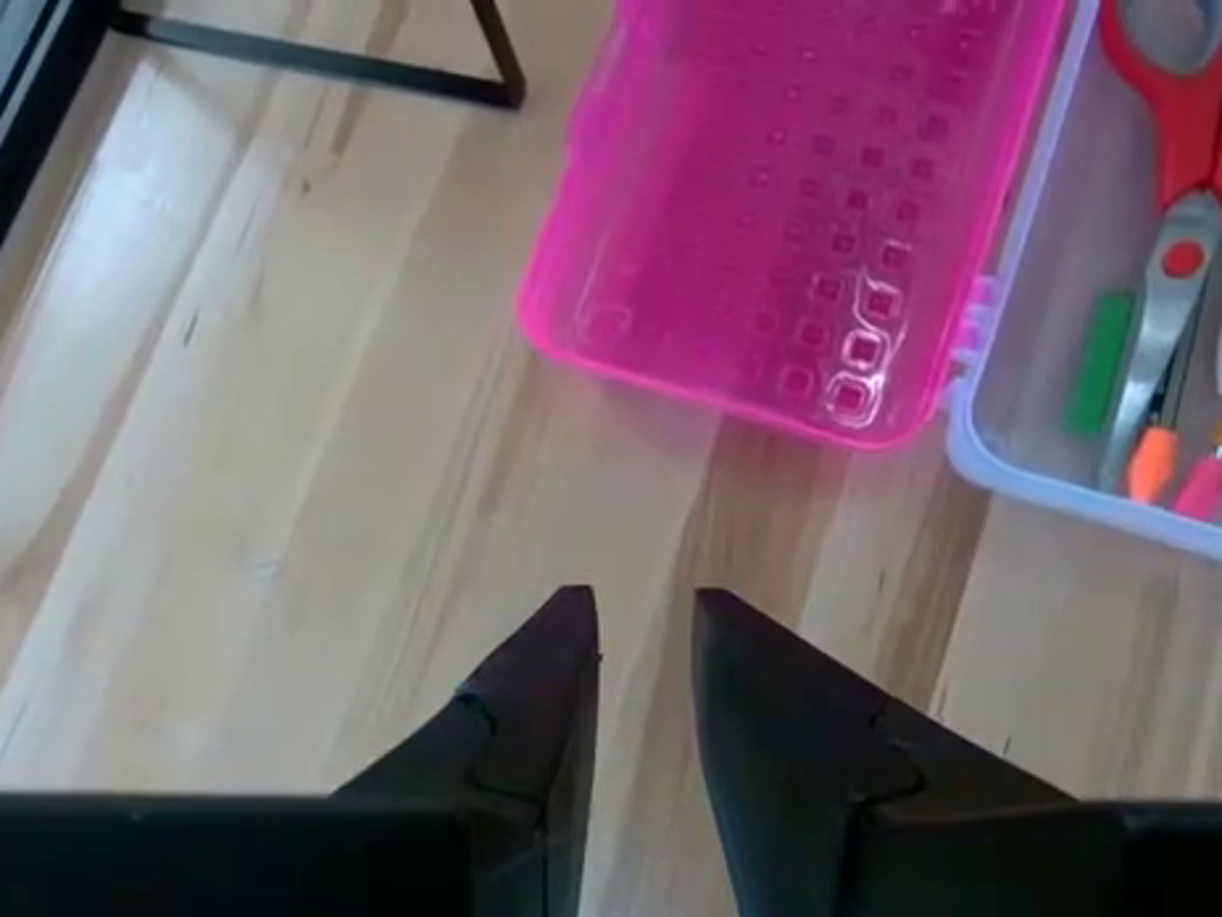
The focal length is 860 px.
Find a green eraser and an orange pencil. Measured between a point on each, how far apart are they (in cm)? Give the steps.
Green eraser: pixel (1110, 325), depth ≈ 26.2 cm
Orange pencil: pixel (1202, 496), depth ≈ 24.7 cm
Gap in the image plane ≈ 5.6 cm
Depth gap = 26.2 - 24.7 = 1.5 cm
Total distance = √(gap in the image plane² + depth gap²) = √(5.6² + 1.5²) = 5.8 cm
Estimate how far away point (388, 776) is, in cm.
6.1
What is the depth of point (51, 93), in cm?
37.1
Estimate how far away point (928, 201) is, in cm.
28.7
